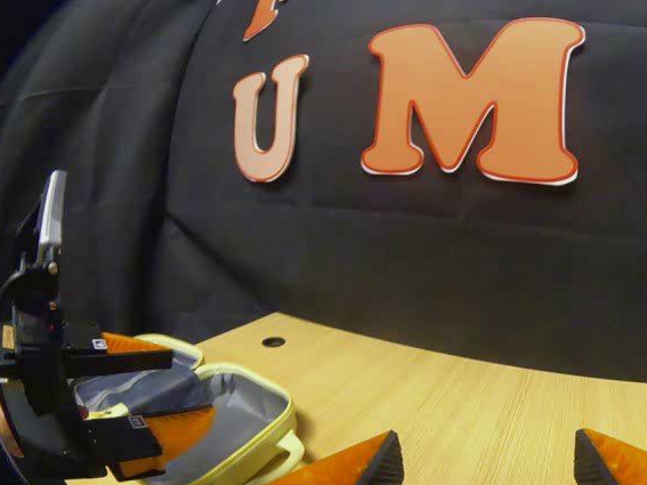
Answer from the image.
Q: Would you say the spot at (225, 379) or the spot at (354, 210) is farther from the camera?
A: The spot at (354, 210).
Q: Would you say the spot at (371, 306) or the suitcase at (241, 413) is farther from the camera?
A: The spot at (371, 306).
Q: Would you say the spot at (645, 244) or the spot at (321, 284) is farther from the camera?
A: The spot at (321, 284).
